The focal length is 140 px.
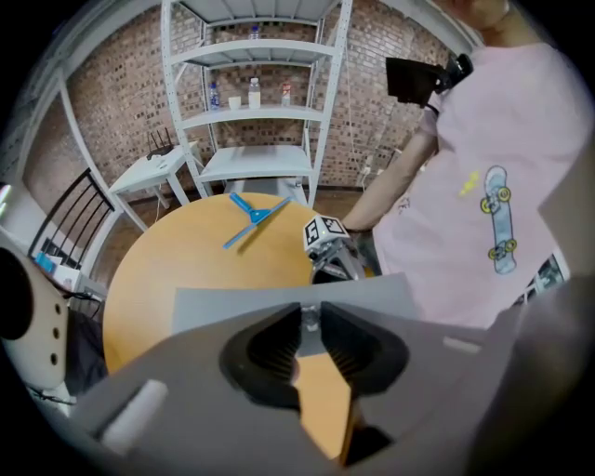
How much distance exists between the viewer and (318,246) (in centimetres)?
26.9

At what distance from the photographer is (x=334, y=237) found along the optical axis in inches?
10.09

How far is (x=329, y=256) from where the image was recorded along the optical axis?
0.26 meters

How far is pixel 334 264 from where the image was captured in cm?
26.2

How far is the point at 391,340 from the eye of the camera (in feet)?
0.17

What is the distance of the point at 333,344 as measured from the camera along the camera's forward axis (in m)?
0.09

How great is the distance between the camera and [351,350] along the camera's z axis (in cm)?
7.0
